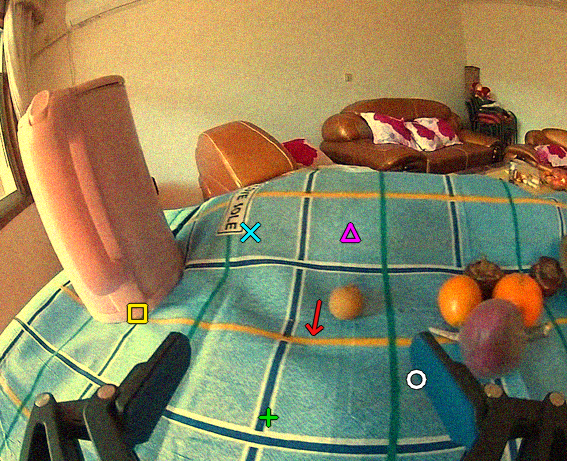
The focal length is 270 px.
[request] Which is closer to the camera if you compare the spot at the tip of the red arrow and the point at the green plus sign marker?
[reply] The point at the green plus sign marker
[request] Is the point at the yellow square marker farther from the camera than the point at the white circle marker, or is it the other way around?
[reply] The point at the yellow square marker
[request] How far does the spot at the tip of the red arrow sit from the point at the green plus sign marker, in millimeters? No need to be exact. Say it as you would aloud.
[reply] Seventy-six millimetres
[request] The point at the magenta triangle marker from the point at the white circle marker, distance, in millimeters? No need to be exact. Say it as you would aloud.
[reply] One hundred fifty-three millimetres
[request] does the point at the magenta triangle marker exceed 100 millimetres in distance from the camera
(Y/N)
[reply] Y
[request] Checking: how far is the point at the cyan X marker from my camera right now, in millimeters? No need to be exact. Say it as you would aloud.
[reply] Two hundred seventy-two millimetres
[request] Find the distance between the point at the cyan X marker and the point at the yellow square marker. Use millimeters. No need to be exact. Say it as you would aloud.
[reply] One hundred forty-six millimetres
